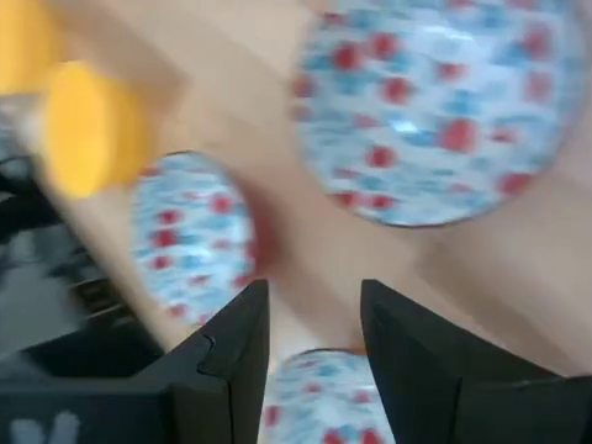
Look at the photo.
Is point (x=109, y=111) in front of point (x=539, y=32), as seen from the camera?
No.
Estimate how far from the lens point (x=299, y=157) is. Answer in millimetres.
Approximately 276 mm.
How far is point (x=295, y=397) from me, looking through this camera (millimetres)?
The depth is 258 mm.
Which is nearest the camera out of point (x=487, y=269) and point (x=274, y=312)?
point (x=487, y=269)
What's the distance from my viewpoint to point (x=281, y=301) (millimetres)?
Somewhere near 301 mm.
Not the pixel distance, the real one: how far is point (x=281, y=301) from point (x=539, y=32) (millimetres)?
Looks like 221 mm.
